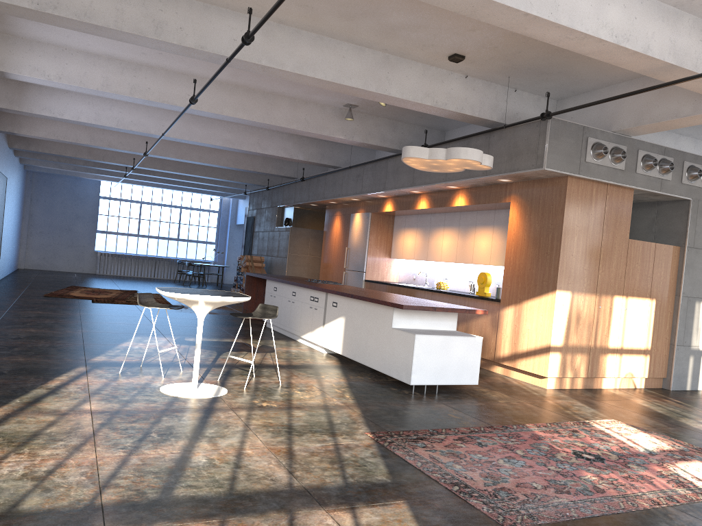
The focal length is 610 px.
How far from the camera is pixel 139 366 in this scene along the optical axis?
6660mm

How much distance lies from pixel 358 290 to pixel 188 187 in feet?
46.4

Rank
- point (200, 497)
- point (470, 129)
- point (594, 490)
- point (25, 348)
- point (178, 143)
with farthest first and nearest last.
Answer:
point (178, 143)
point (470, 129)
point (25, 348)
point (594, 490)
point (200, 497)

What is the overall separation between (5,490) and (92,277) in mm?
19775

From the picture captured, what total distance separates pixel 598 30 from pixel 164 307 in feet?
15.9

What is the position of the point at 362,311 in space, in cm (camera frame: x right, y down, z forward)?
(-18, 45, 773)

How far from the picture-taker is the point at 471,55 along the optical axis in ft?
23.8

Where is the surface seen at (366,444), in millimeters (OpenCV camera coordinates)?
(-78, 1274, 4603)

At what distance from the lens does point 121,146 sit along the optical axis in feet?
46.4

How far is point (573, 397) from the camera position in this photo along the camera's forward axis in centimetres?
732

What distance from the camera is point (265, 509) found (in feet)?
10.7

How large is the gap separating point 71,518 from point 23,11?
512cm

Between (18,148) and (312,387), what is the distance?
13.3 m

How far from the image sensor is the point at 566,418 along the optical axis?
6.16 metres

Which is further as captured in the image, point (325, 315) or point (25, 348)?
point (325, 315)

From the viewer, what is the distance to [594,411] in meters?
6.64

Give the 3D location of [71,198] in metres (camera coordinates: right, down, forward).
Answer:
(-11.47, -2.91, 22.82)

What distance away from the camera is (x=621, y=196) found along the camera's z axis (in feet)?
26.4

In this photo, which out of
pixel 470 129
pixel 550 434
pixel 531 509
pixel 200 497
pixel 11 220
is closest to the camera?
pixel 200 497

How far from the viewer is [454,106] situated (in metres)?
7.94

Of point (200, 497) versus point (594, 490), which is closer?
point (200, 497)

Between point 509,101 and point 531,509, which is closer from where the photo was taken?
point 531,509

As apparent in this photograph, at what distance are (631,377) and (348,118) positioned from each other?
593 centimetres
